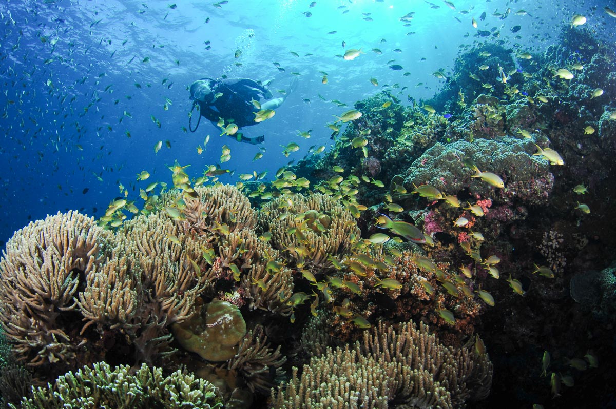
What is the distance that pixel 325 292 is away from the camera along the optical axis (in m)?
4.32

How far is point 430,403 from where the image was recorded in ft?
10.6

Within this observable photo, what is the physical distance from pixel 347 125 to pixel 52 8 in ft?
106

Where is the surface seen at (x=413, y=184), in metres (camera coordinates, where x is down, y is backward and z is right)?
(-0.46, -6.45, 2.48)

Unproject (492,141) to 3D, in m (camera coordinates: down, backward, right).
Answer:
(-1.61, -6.96, 4.68)

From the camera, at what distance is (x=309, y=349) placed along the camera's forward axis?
4375mm

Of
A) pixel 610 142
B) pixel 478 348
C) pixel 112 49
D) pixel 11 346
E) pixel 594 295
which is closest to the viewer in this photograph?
pixel 11 346

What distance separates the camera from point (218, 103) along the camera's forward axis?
44.8 ft

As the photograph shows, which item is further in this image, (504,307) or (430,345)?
(504,307)

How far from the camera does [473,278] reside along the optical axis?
5852 mm

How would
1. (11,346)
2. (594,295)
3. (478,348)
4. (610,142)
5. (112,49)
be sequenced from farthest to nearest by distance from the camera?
(112,49)
(610,142)
(594,295)
(478,348)
(11,346)

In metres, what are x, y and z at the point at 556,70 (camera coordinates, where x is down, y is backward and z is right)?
(-4.66, -9.54, 8.62)

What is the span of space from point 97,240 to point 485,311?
7176 mm

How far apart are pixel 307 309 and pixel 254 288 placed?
133cm

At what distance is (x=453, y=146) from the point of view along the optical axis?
7043 millimetres

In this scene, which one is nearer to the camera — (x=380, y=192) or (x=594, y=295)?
(x=594, y=295)

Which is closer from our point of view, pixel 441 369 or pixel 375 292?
pixel 441 369

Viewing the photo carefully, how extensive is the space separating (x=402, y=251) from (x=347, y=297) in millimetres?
1486

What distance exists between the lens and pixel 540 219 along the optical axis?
6375 mm

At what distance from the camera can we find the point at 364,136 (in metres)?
10.1

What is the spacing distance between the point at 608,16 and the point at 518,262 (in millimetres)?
29537

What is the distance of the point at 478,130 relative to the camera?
27.2 feet

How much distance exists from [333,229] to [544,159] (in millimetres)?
5247
